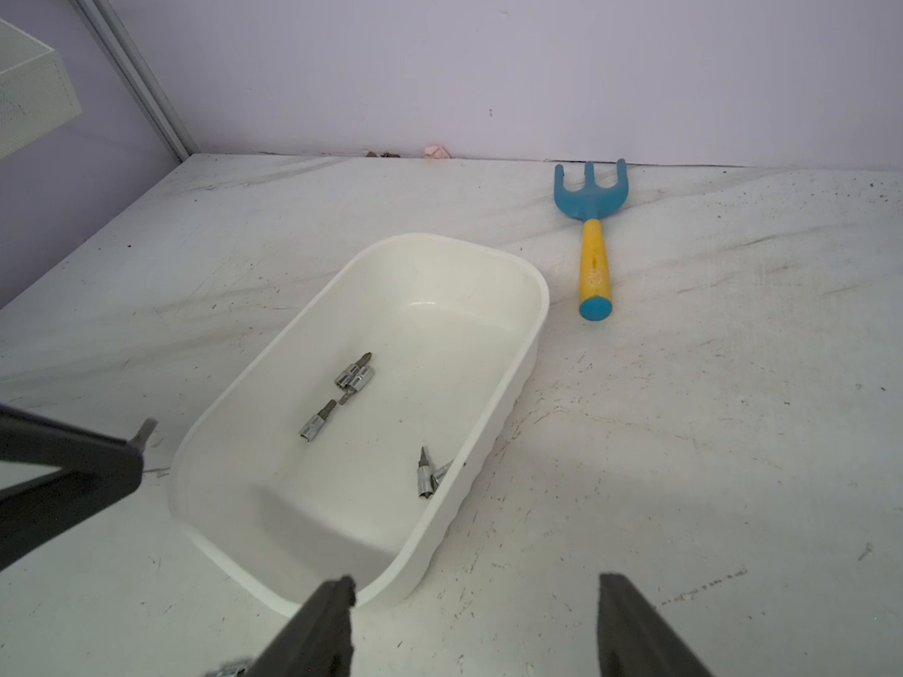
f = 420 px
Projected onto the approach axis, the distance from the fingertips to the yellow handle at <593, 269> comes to 0.276 metres.
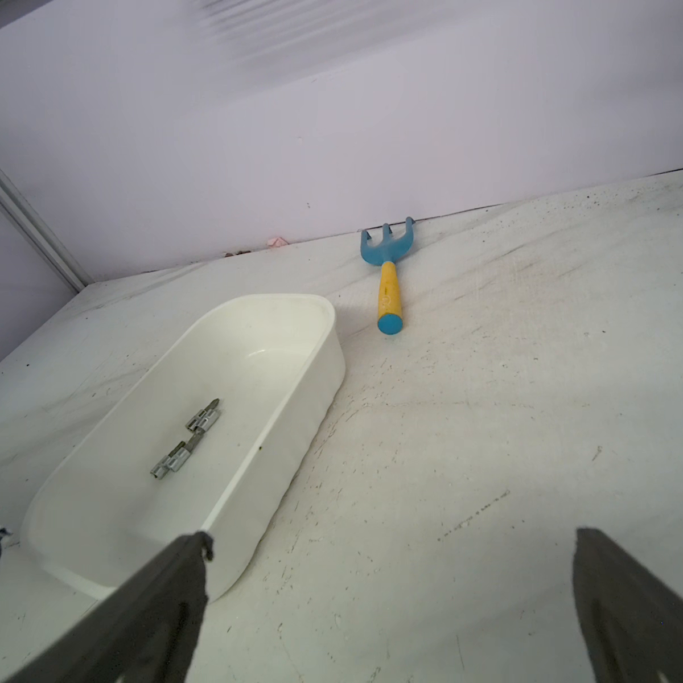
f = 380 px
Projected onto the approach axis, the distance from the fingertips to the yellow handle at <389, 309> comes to 0.290 metres.
